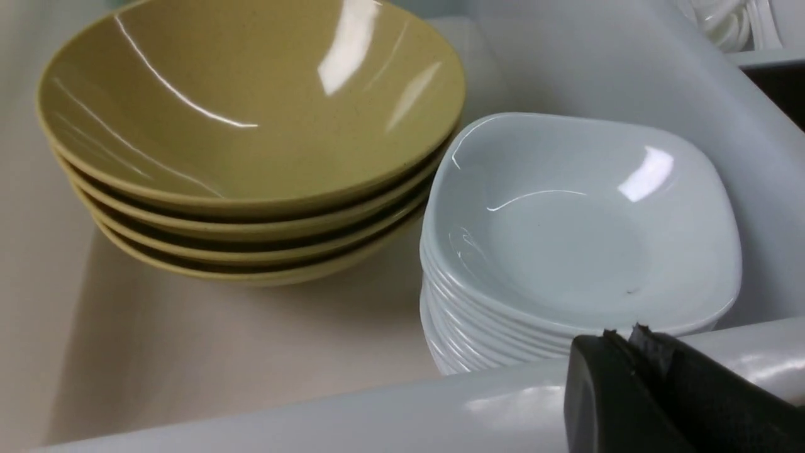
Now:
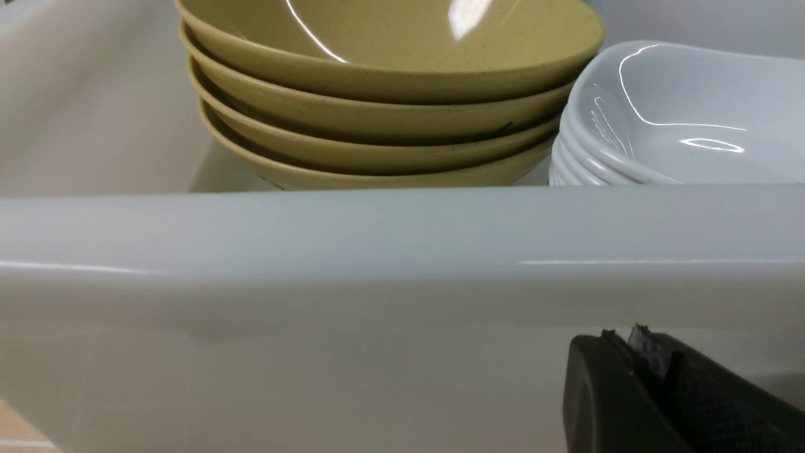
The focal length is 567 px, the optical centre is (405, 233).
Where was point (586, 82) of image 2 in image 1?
[442, 180]
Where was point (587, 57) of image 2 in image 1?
[443, 138]
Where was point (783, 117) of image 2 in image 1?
[612, 179]
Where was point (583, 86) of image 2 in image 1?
[440, 185]
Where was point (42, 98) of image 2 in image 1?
out of view
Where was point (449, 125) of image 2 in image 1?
[327, 227]
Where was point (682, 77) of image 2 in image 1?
[527, 149]
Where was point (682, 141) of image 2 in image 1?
[531, 211]
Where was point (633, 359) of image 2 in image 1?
on the gripper
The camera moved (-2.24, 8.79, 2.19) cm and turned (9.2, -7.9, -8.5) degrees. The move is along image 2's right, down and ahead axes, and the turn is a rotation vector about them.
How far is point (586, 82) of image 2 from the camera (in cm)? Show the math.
Same point in image 1: (442, 180)
Lens distortion: small
With the camera's turn undone = (442, 180) rotated by (-9.2, 7.9, 8.5) degrees = (522, 283)
Disparity in y = 283 − 82 = 201 px
Pixels from centre = 283 − 233 = 50 px
Depth = (focal length × move down − pixels from centre × move ahead) / disparity = (567 × 8.79 − 50 × 2.19) / 201 = (4983.93 − 109.5) / 201 = 4874.43 / 201 = 24.3 cm
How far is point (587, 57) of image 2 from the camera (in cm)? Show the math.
Same point in image 1: (443, 138)
Lens distortion: small
With the camera's turn undone = (443, 138) rotated by (-9.2, 7.9, 8.5) degrees = (529, 241)
Disparity in y = 241 − 57 = 184 px
Pixels from centre = 241 − 233 = 8 px
Depth = (focal length × move down − pixels from centre × move ahead) / disparity = (567 × 8.79 − 8 × 2.19) / 184 = (4983.93 − 17.52) / 184 = 4966.41 / 184 = 27.0 cm
